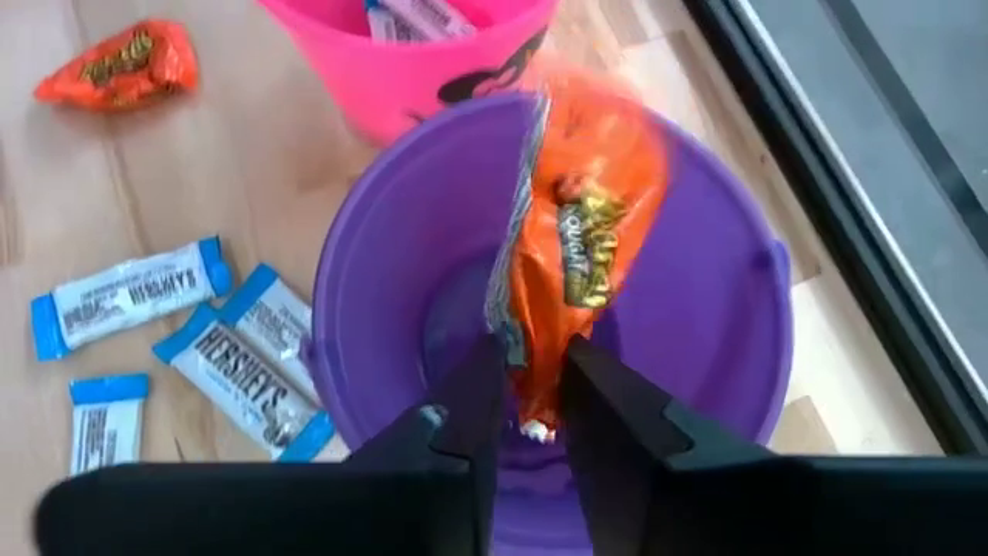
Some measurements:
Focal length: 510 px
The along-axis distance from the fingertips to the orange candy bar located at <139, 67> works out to 0.199 m.
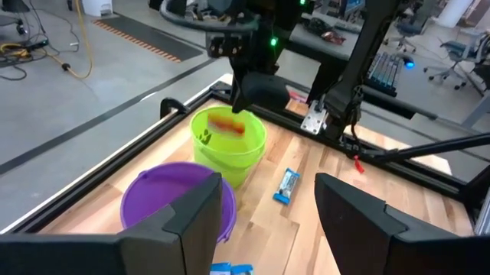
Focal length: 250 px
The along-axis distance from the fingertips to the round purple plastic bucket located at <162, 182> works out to 0.239 m.
